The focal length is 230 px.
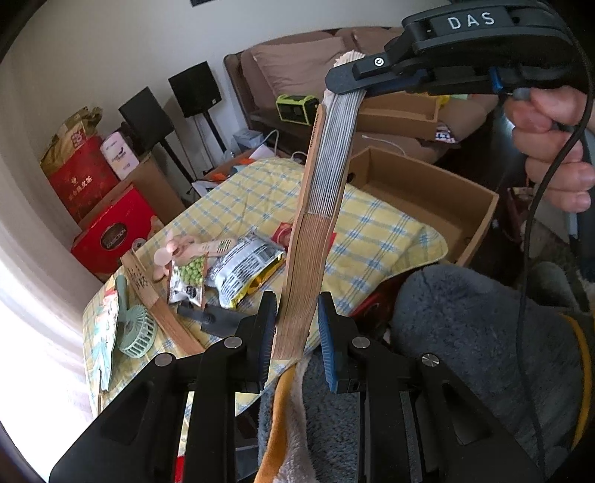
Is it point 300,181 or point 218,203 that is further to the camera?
point 218,203

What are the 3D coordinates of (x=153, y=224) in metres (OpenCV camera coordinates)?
(-0.480, -0.055, 0.661)

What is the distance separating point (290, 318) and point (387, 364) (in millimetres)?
67

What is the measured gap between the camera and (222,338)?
0.773 feet

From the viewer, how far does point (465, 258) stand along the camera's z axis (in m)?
0.295

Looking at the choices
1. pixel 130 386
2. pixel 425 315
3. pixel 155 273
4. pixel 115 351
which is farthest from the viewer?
pixel 155 273

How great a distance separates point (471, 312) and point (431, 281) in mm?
58

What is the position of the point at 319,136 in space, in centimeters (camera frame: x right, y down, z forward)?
(1.2, -5.8, 11.7)

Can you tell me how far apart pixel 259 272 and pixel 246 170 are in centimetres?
30.6

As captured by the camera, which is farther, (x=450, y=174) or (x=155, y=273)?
(x=450, y=174)

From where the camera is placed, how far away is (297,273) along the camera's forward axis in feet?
0.416

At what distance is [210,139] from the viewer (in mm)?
1031

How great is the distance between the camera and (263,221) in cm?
35.2

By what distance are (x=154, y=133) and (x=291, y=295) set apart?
0.891 m

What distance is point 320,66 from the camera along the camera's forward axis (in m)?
0.848

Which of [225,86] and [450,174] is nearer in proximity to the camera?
[450,174]

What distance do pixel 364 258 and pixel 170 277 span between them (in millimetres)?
272

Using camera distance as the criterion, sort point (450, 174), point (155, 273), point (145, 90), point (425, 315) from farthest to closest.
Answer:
point (145, 90), point (450, 174), point (155, 273), point (425, 315)

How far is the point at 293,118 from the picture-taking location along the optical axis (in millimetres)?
650

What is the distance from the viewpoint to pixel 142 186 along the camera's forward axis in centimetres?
64.7

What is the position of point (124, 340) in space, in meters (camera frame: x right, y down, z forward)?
(-0.244, 0.141, 0.234)

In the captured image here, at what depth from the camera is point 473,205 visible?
1.344ft

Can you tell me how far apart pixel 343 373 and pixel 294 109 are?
700 mm
